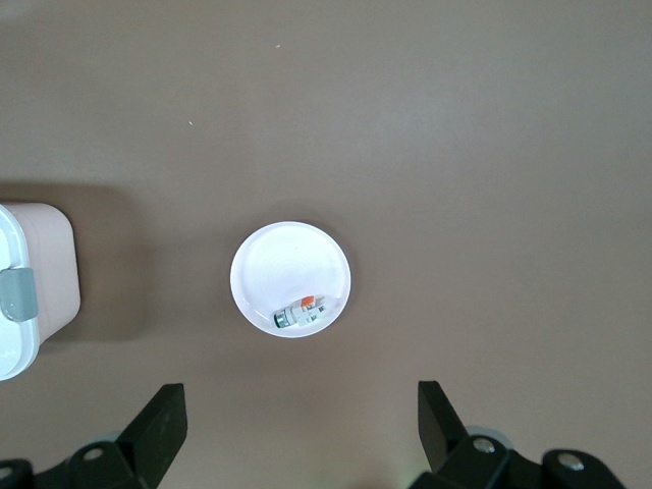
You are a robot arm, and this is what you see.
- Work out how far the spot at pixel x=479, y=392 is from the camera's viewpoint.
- Close to 65.4 centimetres.
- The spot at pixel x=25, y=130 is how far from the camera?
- 58.6 centimetres or so.
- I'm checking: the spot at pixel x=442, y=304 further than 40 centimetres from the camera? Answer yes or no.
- Yes
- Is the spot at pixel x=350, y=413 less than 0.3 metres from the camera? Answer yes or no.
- No
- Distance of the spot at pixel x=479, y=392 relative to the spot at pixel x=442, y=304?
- I get 17.0 centimetres.
